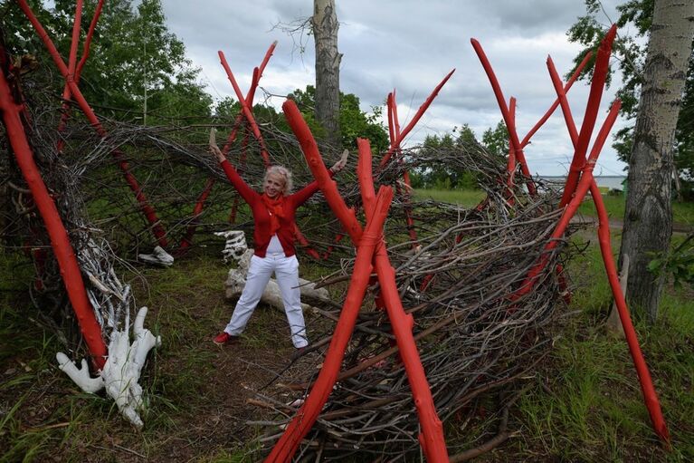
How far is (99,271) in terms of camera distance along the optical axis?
256 cm

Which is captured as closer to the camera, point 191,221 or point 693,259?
point 693,259

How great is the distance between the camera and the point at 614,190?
1994 cm

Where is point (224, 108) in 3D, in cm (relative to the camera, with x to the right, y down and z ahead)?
(-147, -148, 509)

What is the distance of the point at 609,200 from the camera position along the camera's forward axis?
1606 cm

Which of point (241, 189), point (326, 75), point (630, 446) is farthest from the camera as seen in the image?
point (326, 75)

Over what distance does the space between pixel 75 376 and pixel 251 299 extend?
1.14m

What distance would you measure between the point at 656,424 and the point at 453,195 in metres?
7.55

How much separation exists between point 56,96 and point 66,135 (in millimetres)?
754

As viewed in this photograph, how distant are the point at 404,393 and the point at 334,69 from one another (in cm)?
603

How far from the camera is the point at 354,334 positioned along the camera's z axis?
177 centimetres

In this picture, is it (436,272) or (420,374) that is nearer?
(420,374)

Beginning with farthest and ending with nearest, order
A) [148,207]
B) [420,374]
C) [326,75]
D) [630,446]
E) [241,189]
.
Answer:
[326,75] → [148,207] → [241,189] → [630,446] → [420,374]

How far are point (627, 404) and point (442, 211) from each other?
6.96 ft

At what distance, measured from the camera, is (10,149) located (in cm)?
234

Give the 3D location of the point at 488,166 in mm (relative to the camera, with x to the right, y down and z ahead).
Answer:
(1178, -544, 3539)

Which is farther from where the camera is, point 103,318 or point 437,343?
point 103,318

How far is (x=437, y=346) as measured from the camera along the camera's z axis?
1.92 m

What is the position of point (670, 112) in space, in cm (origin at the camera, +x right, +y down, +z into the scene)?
(231, -85, 304)

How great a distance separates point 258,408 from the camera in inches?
97.9

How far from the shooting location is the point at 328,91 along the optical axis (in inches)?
268

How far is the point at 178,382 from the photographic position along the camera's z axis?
2.57 meters

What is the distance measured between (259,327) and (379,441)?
80.7 inches
